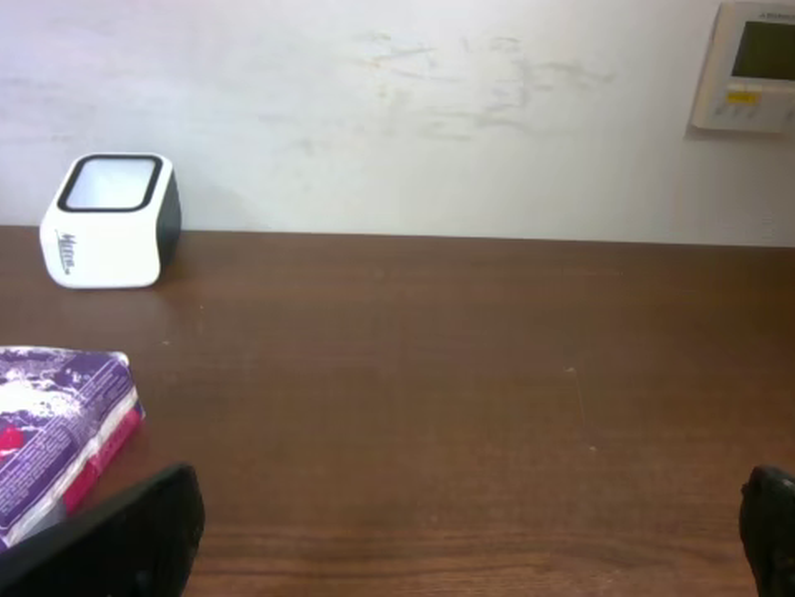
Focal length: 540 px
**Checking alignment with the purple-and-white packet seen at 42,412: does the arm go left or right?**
left

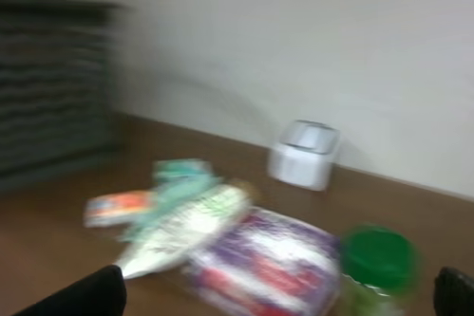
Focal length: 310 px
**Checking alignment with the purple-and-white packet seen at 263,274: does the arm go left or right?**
left

